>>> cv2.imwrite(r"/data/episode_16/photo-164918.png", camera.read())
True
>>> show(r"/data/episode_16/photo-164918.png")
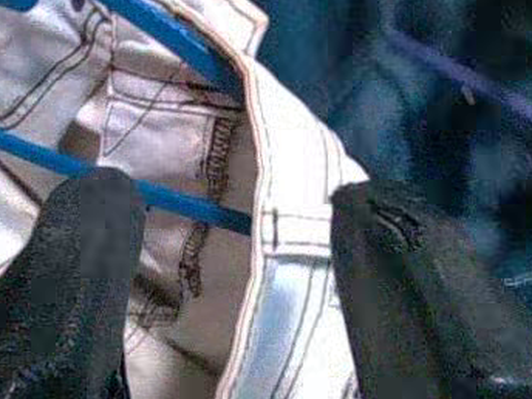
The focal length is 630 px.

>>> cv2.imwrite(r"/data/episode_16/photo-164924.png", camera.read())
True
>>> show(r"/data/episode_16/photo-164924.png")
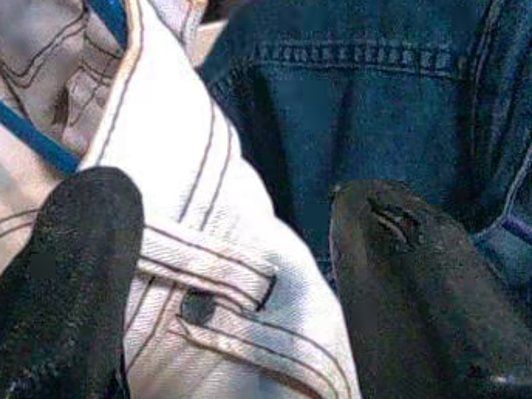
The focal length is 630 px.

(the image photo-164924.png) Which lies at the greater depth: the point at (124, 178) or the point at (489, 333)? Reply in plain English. Of the point at (124, 178) and the point at (489, 333), the one farther from the camera is the point at (124, 178).
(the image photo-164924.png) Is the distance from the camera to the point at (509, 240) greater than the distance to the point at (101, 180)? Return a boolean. true
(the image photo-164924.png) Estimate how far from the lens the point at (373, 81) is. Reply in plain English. Relative to the camera, the point at (373, 81) sits at a depth of 0.268 m.
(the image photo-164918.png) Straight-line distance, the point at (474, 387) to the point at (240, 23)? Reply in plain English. Straight-line distance, the point at (474, 387) to the point at (240, 23): 0.127 m.
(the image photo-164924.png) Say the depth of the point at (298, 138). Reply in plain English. From where the picture was taken, the point at (298, 138) is about 0.293 m away.
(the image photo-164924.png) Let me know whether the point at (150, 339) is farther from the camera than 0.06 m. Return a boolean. true
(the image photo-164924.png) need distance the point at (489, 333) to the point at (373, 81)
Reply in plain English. Measured in 3D, the distance from the point at (489, 333) to the point at (373, 81) is 0.211 m.
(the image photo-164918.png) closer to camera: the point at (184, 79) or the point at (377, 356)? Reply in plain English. Looking at the point at (184, 79) and the point at (377, 356), the camera sits closer to the point at (377, 356).
